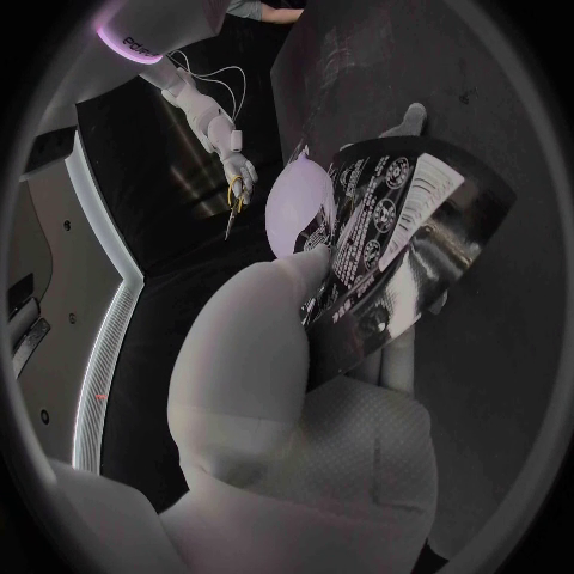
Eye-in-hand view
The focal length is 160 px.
Work out how far the spot at (151, 291) is from the camera's viewpoint. Measure in centimetres.
Answer:
123.7 centimetres.
The spot at (158, 185) — depth in centimetres?
Answer:
100.0 centimetres.
Where along the depth axis is the spot at (159, 427), counting from the camera in centimetres?
Answer:
57.5 centimetres.
Quick one: depth of the spot at (178, 163) in centimetres?
Answer:
97.9 centimetres.
What distance is the spot at (233, 249) from the camera at in centimetres?
Answer:
133.8 centimetres.
